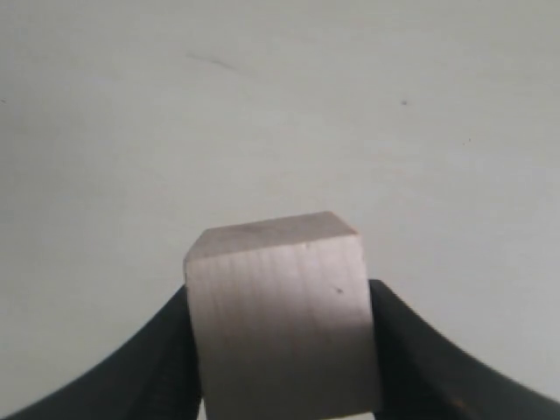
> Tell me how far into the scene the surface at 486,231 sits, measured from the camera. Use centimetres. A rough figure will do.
approximately 25 cm
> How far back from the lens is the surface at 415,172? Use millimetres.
approximately 252 mm
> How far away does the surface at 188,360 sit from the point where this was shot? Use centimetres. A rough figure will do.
approximately 9 cm
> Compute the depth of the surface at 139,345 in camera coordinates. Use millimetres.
approximately 83 mm
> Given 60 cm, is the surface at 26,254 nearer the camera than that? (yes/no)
yes
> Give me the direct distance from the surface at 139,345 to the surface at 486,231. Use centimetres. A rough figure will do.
approximately 22 cm
